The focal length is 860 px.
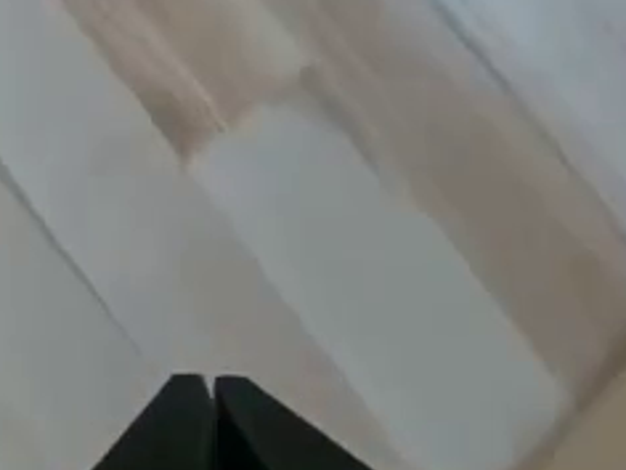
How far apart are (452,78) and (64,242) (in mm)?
115

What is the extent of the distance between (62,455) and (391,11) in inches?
6.12

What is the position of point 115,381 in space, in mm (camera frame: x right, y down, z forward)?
(-57, 42, 245)

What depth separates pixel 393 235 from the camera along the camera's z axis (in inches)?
9.47

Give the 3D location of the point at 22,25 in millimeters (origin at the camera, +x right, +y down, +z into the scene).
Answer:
(-85, -62, 245)

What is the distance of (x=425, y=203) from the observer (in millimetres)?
240

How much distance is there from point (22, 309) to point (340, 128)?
0.345 feet

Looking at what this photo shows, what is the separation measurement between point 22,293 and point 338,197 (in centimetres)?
9.6

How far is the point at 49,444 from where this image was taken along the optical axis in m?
0.247

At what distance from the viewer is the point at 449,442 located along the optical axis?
0.241m

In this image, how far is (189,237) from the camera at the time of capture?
24.3 centimetres

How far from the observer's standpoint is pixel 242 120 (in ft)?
0.794

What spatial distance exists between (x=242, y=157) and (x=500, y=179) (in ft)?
0.220

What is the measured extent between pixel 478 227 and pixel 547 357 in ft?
0.124

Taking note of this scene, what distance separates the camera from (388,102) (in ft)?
0.787

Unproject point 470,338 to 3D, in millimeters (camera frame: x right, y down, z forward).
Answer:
(40, 27, 240)

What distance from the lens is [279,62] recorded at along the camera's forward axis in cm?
24.1

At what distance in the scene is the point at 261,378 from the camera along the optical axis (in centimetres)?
24.3
